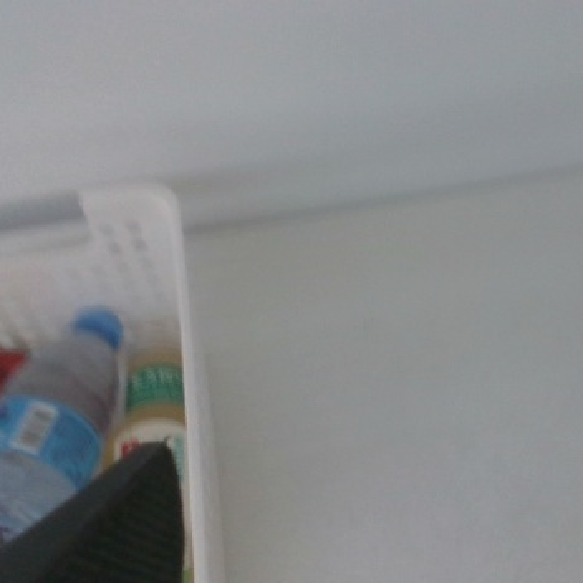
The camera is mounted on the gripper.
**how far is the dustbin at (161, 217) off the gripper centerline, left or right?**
Left by 13.8 cm.

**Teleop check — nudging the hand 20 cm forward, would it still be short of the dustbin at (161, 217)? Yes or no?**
Yes.

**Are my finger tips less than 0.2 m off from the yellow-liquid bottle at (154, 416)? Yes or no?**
No.

